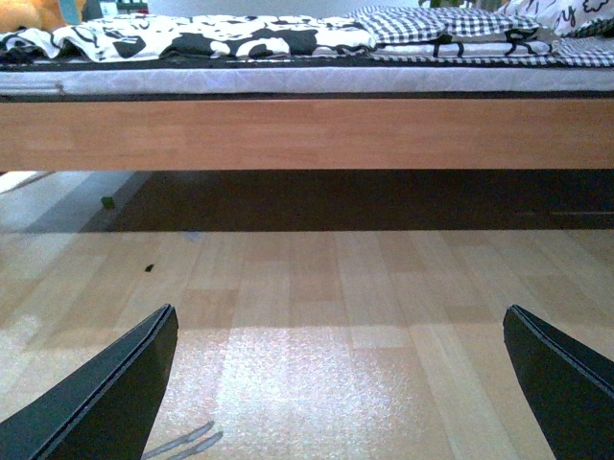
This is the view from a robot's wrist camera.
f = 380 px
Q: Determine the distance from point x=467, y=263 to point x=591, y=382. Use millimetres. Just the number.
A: 1067
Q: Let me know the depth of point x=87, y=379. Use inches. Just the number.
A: 2.8
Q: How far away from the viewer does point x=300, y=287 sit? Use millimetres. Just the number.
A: 987
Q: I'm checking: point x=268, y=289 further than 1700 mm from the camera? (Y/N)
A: N
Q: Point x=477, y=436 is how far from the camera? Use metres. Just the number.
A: 0.620
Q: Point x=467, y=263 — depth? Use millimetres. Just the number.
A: 1064
